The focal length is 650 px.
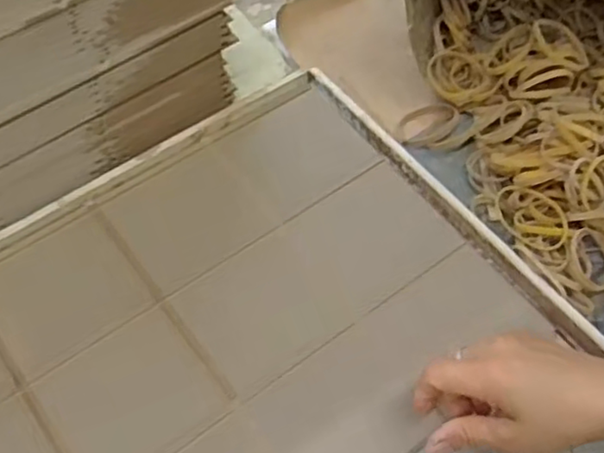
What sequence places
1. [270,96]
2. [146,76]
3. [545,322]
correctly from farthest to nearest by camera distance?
[270,96] > [146,76] > [545,322]

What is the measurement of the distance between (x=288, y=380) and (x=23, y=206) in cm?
25.8

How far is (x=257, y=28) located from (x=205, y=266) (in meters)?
0.282

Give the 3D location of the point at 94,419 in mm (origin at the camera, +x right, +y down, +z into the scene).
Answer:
(-141, 136, 475)

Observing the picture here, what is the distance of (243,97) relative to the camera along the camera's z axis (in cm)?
62.4

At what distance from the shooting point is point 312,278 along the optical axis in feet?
1.702

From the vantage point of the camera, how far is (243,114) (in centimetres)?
61.4

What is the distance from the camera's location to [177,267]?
53.7cm

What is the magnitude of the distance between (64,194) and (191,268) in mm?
125

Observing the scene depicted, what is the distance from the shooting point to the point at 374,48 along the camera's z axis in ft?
2.204

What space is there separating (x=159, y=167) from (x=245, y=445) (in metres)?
0.262

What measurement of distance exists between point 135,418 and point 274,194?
0.208m

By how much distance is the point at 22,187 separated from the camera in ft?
1.818

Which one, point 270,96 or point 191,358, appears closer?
point 191,358

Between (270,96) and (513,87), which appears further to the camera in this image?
(270,96)

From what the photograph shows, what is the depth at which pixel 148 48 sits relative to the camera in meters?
0.537

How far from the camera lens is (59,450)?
1.522 ft

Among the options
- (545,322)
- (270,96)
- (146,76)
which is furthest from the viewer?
(270,96)

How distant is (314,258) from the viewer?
0.529 m

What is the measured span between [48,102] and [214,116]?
14.2 centimetres

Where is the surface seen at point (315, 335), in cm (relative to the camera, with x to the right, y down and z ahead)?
(1.2, 8.2, 48.9)

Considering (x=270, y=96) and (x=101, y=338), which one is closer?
(x=101, y=338)

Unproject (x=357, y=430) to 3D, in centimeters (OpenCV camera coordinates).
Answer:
(4.0, 14.4, 45.0)
